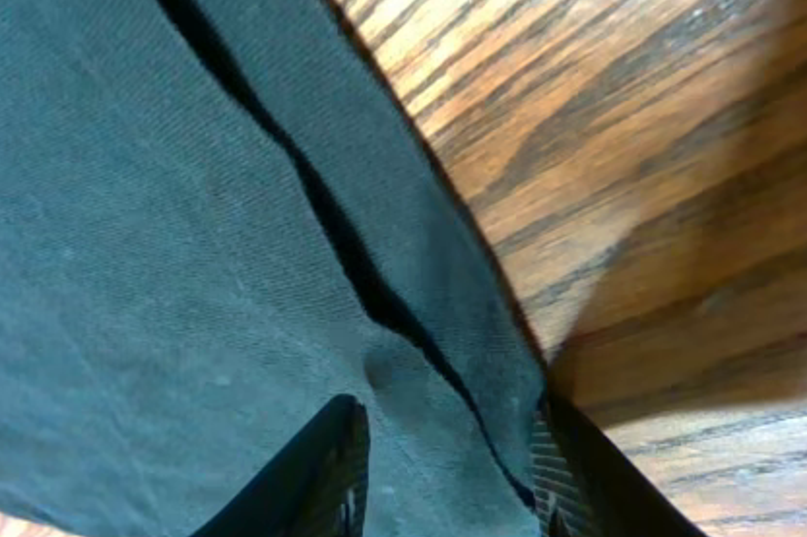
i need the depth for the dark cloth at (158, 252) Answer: 0.111 metres
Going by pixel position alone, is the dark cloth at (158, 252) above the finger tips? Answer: yes
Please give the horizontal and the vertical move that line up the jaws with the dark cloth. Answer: 0.052 metres left, 0.016 metres up
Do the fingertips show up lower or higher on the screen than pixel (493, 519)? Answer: higher
